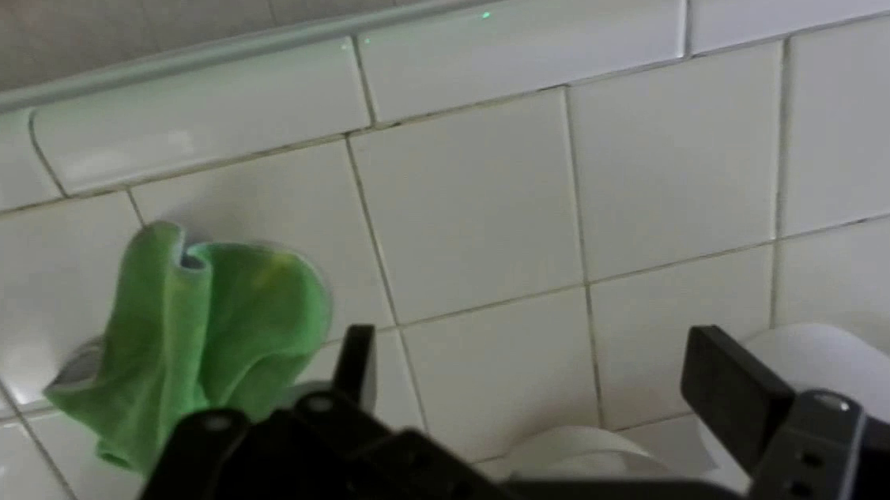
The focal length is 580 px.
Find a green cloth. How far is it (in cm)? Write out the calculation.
Location: (187, 355)
Edges: (113, 307), (277, 401)
Size in pixels = sqrt((277 - 113)^2 + (401 - 307)^2) = 189 px
Actual size: about 9.9 cm
Distance from the camera = focal length * actual size / size in pixels = 580 * 9.9 / 189 = 30.4 cm
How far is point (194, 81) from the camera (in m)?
0.267
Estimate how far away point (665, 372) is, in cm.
36.4
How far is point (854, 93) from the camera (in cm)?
30.0
